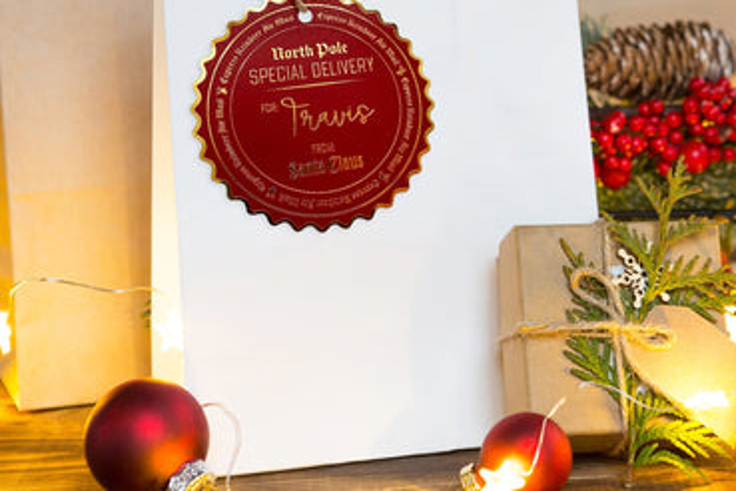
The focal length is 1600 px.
Query: How much is the width of the red circular gift tag (centimetres)?
Result: 10.8cm
Query: What depth does the camera see the pine cone at pixel x=659, y=60 at (centimetres)?
Result: 90.4cm
